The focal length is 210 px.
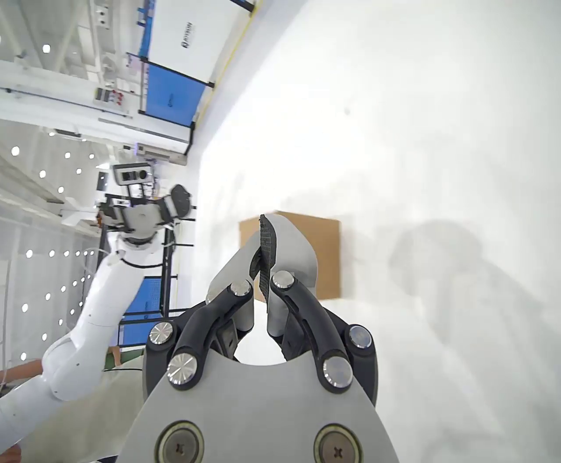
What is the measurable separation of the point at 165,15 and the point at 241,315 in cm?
301.5

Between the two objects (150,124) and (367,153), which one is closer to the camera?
(367,153)

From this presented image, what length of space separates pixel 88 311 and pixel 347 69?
0.617 meters

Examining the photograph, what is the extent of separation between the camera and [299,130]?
1.015ft

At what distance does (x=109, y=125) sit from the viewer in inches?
112.57

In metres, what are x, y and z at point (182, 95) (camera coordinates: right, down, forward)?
(-1.205, -1.740, 2.816)

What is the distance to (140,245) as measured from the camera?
15.62 inches

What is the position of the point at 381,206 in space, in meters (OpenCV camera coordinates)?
(0.099, -0.015, 0.185)

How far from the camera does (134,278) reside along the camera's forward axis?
42.1 centimetres

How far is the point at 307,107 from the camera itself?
0.299 metres

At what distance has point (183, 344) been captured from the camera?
0.203 feet

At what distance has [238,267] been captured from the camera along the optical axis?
0.102m

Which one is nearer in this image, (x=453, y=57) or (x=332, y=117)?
(x=453, y=57)

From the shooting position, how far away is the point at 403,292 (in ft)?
0.523

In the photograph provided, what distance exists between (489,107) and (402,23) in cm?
12.6

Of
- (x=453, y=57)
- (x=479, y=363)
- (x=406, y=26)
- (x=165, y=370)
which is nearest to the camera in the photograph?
(x=165, y=370)

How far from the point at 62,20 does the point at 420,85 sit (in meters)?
5.663

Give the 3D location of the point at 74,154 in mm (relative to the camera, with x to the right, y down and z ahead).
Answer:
(-4178, -1457, 4262)

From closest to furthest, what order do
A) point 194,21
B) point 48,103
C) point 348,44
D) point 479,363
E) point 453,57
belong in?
point 479,363 < point 453,57 < point 348,44 < point 194,21 < point 48,103

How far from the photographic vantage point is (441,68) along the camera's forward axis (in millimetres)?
147

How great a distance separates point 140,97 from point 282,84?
3.709 m

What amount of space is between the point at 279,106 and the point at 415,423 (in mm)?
433

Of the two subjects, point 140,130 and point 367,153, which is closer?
point 367,153
